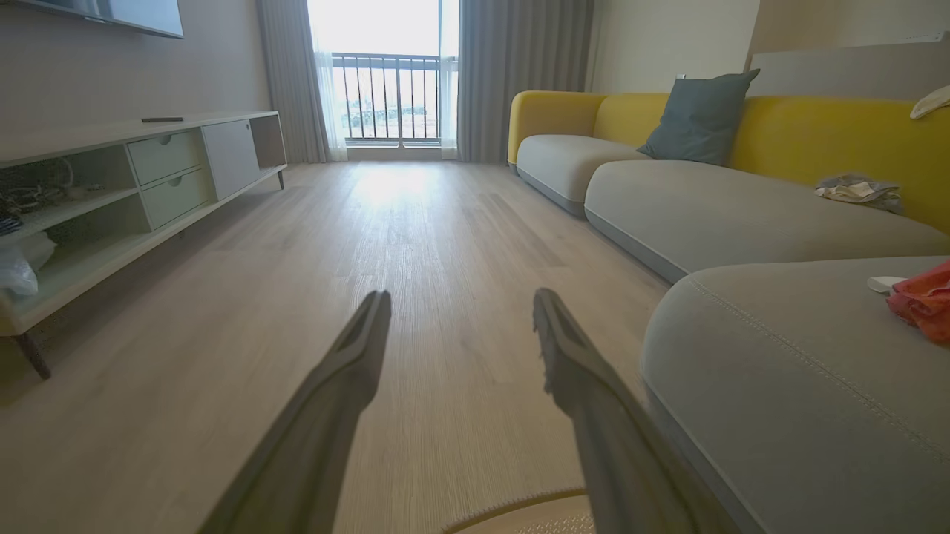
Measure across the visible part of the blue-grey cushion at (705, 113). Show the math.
Real size ~ 35.4 cm
Endpoints: (668, 101), (738, 125)
Apparent size = sqrt((738 - 668)**2 + (125 - 101)**2) = 74 px
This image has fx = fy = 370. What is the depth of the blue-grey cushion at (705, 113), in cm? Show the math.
Distance = focal length * real size / apparent size = 370 * 35.4 / 74 = 177.0 cm
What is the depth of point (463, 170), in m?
3.05
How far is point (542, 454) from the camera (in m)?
0.67
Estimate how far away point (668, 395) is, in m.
0.64
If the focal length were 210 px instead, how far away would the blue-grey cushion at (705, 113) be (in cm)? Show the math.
Distance = focal length * real size / apparent size = 210 * 35.4 / 74 = 100.5 cm
